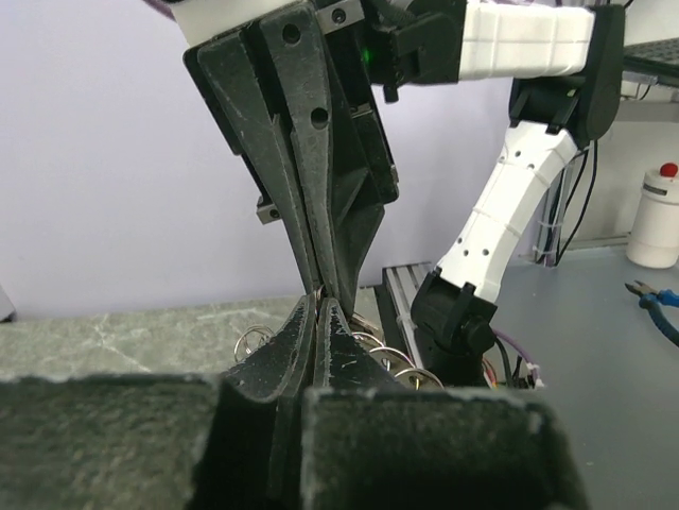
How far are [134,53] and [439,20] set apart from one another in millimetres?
514

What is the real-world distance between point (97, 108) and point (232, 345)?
1.375 feet

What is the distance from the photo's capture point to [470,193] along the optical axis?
2.442 feet

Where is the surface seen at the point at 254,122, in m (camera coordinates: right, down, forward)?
(-0.034, -0.055, 0.169)

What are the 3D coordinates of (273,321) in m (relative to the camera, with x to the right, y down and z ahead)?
(-0.107, 0.105, 0.688)

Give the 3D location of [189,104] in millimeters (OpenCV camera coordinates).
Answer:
(-229, -235, 636)

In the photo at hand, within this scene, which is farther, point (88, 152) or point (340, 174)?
point (88, 152)

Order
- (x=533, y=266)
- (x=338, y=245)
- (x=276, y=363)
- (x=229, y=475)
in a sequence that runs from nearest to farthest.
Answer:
(x=229, y=475) < (x=276, y=363) < (x=338, y=245) < (x=533, y=266)

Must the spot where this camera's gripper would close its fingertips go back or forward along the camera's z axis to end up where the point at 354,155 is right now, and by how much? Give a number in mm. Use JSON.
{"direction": "forward", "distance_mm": 46}

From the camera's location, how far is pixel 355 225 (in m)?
0.20

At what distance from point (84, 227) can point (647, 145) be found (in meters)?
1.04

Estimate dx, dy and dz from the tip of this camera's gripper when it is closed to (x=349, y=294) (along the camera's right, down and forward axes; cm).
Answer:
(1.0, -0.3, 1.0)

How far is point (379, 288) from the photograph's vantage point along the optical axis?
76.8 centimetres

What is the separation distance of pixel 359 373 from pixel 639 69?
0.58 meters

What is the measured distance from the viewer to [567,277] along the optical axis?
28.29 inches

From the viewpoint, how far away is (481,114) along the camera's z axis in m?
0.68

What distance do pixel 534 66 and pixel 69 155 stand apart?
674 millimetres

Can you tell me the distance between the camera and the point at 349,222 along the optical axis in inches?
7.63

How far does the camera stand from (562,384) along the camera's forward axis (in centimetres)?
51.7

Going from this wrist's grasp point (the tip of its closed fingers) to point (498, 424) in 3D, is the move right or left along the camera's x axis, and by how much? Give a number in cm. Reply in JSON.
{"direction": "right", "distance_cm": 1.8}

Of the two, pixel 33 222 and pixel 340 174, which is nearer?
pixel 340 174

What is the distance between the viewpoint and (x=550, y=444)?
3.0 cm

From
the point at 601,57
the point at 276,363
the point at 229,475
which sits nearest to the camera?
the point at 229,475

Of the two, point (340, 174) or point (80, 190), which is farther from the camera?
point (80, 190)

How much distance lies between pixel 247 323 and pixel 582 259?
618mm

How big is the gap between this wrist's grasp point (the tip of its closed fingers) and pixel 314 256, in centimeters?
2.1

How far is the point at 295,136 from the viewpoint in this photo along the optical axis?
0.17 metres
